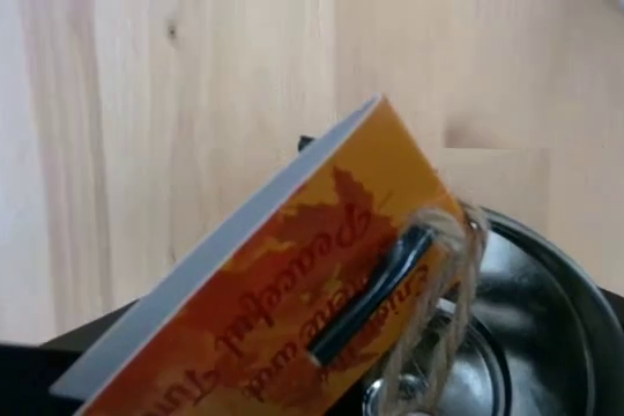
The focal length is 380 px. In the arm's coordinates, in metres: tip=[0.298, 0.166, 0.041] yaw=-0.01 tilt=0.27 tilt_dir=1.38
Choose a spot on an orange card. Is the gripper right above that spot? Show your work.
Orange card: at (309, 288)
Spot straight below the gripper: (378, 270)
Offset right in the image: about -0.018 m
Offset up in the image: about 0.011 m, after correcting for the viewing angle (in raw pixels, the point is below the landing spot)
Image right, in the arm's axes = (cos(yaw), sin(yaw)) = (cos(-0.01), sin(-0.01)) = (1.000, -0.010)
Image up, in the arm's axes = (-sin(yaw), cos(yaw)) = (0.010, 1.000)
Move = offset right * image right + offset up * image up = -0.018 * (1.000, -0.010) + 0.011 * (0.010, 1.000) = (-0.018, 0.011) m
New position = tip + move = (0.298, 0.166) + (-0.018, 0.011) = (0.280, 0.177) m
Distance to move = sqrt((-0.018)^2 + 0.011^2) = 0.021 m
Lined up (within 0.02 m)? 0.021 >= 0.02, so no
